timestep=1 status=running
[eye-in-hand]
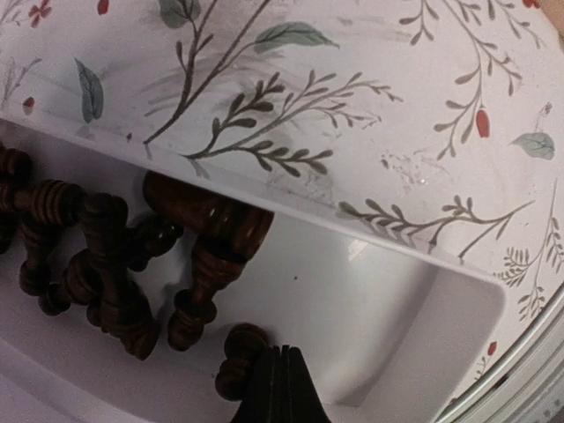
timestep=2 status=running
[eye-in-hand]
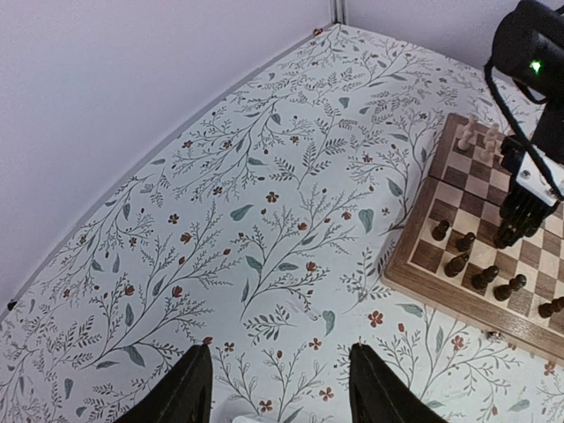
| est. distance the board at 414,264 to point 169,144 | 16.7 in |
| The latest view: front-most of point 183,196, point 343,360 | point 343,360 |
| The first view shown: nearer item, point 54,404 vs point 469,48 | point 469,48 |
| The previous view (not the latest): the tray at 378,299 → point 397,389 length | 1.5 in |
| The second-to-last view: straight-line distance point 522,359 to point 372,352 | 3.9 in |
